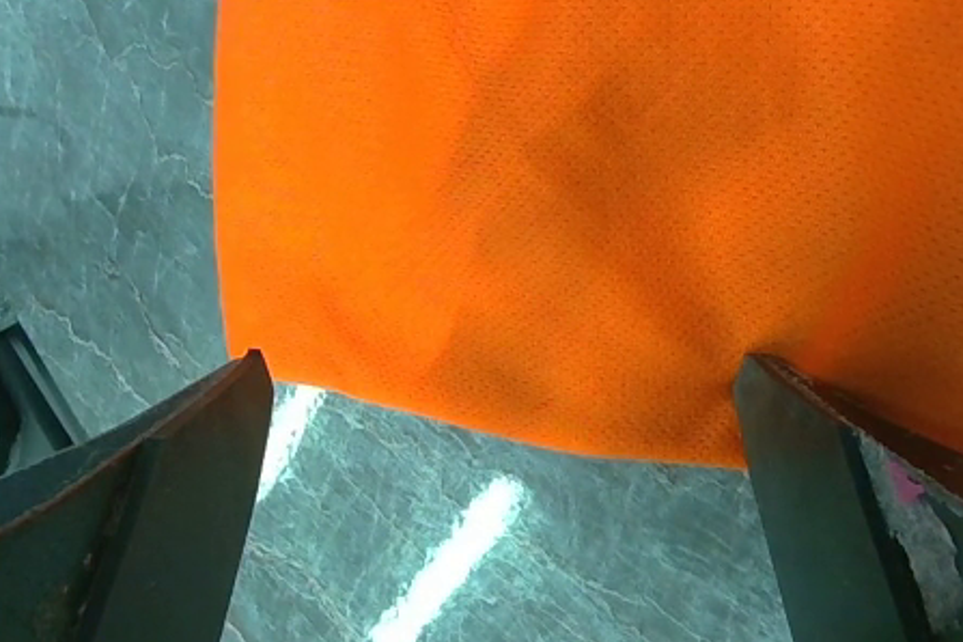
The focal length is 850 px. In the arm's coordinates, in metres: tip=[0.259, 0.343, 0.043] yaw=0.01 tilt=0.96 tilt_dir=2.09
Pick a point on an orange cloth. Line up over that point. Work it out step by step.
Orange cloth: at (645, 65)
Where the gripper would land: (542, 368)
Offset right in the picture ≈ 0.025 m
Offset up in the picture ≈ 0.053 m
Picture right, in the arm's axes = (cos(yaw), sin(yaw)) = (cos(0.01), sin(0.01)) = (1.000, 0.010)
Picture up, in the arm's axes = (-sin(yaw), cos(yaw)) = (-0.010, 1.000)
Move = offset right * picture right + offset up * picture up = 0.025 * (1.000, 0.010) + 0.053 * (-0.010, 1.000) = (0.024, 0.053) m
Target = tip + move = (0.259, 0.343) + (0.024, 0.053) = (0.283, 0.396) m
Length of the move = sqrt(0.024^2 + 0.053^2) = 0.058 m
Lined up to begin with (within 0.02 m)? 0.058 >= 0.02, so no
